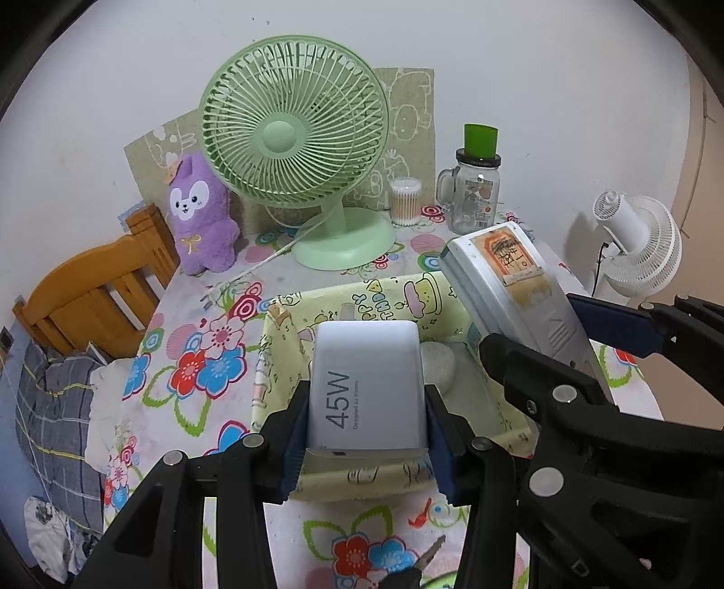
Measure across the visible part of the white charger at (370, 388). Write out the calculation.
Physical span ≈ 4.4 cm
Edges: (310, 389), (423, 388)
Span in pixels = sqrt((423 - 310)^2 + (389 - 388)^2) = 113 px
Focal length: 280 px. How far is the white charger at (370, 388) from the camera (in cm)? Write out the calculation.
Distance from the camera = focal length * physical span / span in pixels = 280 * 4.4 / 113 = 10.9 cm
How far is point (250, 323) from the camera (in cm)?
35.0
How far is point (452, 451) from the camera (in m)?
0.073
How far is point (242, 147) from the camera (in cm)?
23.4
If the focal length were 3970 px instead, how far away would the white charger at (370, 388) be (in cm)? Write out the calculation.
Distance from the camera = focal length * physical span / span in pixels = 3970 * 4.4 / 113 = 154.6 cm
